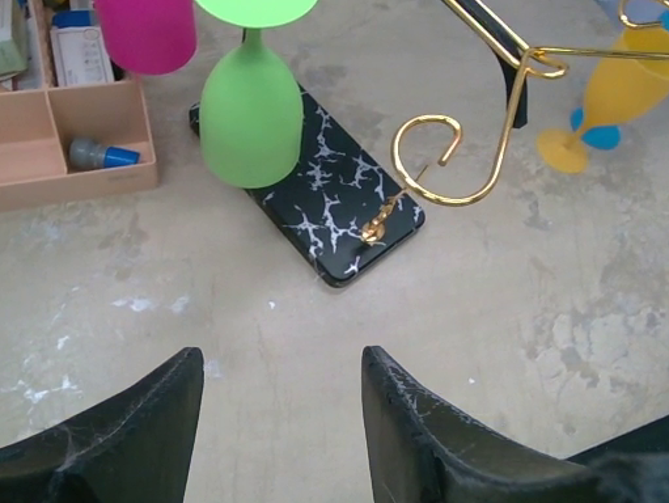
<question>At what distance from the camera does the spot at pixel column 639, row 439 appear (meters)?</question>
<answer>0.520 m.</answer>
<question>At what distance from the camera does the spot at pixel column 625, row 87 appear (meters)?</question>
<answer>0.557 m.</answer>
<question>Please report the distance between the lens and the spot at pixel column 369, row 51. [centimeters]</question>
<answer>70.0 cm.</answer>
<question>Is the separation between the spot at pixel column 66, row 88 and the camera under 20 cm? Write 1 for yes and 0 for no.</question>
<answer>0</answer>
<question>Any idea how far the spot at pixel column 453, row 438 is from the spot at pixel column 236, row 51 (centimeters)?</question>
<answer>31.0 cm.</answer>
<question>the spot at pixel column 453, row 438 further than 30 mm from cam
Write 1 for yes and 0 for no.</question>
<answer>1</answer>
